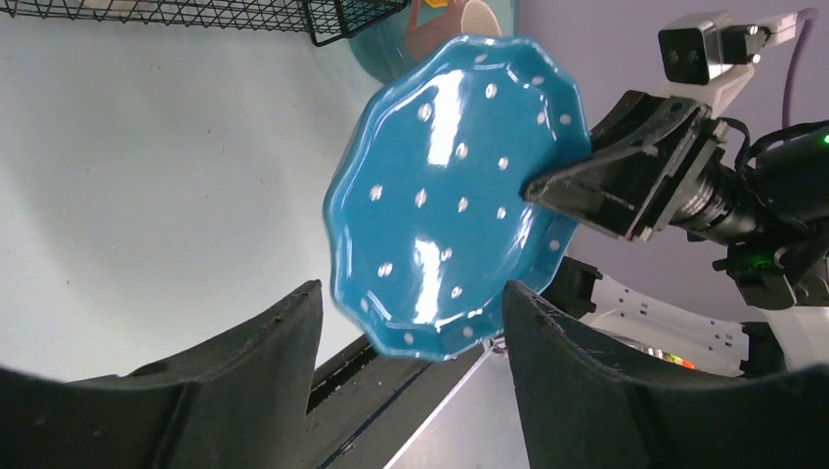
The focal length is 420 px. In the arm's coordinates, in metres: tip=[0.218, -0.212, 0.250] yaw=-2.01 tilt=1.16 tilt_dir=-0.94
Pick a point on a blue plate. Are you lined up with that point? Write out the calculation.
Blue plate: pixel (473, 124)
Where the gripper would land if lowered vertically: (172, 274)
Gap right in the picture ≈ 0.087 m
Gap up in the picture ≈ 0.087 m
Picture right, in the arm's axes = (cos(yaw), sin(yaw)) = (cos(-2.01), sin(-2.01)) = (-0.425, -0.905)
Picture up, in the arm's axes = (-sin(yaw), cos(yaw)) = (0.905, -0.425)
Move = gap right · picture right + gap up · picture up = 0.087 · (-0.425, -0.905) + 0.087 · (0.905, -0.425) = (0.042, -0.116) m
Goal = tip + move = (0.218, -0.212) + (0.042, -0.116) = (0.260, -0.328) m
Length of the move = √(0.042² + (-0.116)²) = 0.123 m
Lined up (within 0.02 m)? 0.123 ≥ 0.02, so no
